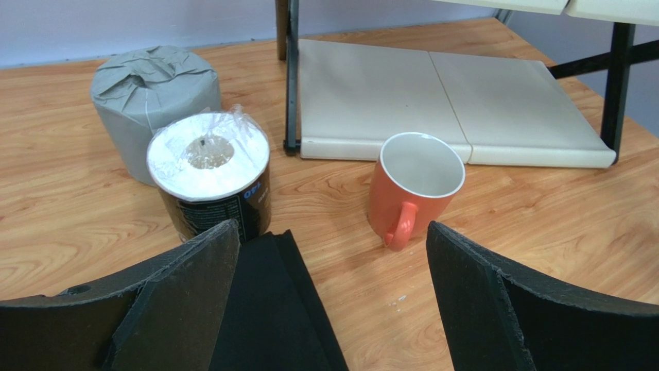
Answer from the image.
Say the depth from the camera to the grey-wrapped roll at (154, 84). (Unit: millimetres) Estimated at 322 mm.
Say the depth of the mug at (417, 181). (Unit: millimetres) Estimated at 359 mm.
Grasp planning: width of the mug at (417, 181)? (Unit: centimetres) I'd put it at 7.6 cm.
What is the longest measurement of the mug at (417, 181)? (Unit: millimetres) About 118 mm.
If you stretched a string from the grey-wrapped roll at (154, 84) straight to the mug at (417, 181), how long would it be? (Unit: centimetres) It's about 28.3 cm.
